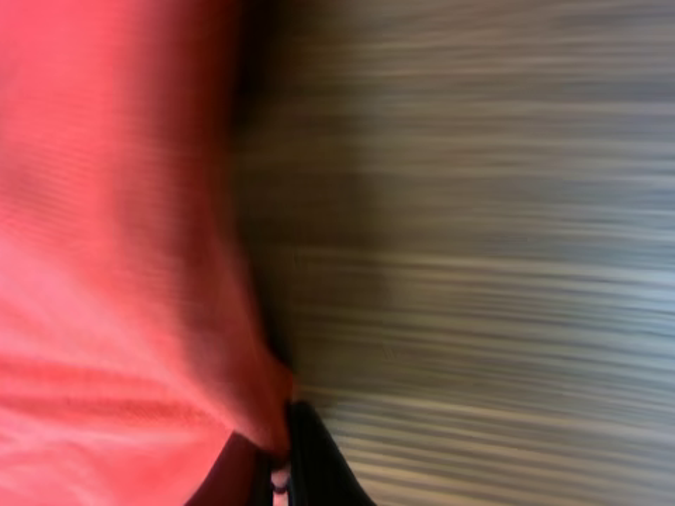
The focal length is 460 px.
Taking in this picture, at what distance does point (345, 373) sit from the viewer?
95 millimetres

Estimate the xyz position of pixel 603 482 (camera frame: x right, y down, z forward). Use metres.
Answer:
(0.054, 0.047, 0.098)

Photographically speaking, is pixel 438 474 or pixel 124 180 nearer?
pixel 124 180

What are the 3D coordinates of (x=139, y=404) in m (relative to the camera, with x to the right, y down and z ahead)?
(-0.048, 0.037, 0.106)

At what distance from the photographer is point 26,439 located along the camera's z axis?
0.124 metres

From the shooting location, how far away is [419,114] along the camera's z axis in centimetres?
6.5

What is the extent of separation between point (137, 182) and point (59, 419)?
0.258 feet

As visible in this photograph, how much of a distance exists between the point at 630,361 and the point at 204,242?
0.076 m

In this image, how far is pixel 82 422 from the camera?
0.370 ft

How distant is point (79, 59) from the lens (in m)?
0.068

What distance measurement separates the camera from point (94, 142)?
7.5 centimetres

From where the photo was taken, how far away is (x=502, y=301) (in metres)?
0.078

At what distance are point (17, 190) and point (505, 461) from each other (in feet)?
0.377

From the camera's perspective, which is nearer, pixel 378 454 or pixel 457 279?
pixel 457 279

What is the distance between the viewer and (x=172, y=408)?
0.105m

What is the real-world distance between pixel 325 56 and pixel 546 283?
0.048 metres

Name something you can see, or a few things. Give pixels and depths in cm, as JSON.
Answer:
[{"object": "red cloth", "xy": [26, 211], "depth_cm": 8.5}]

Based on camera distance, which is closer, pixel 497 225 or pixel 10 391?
pixel 497 225
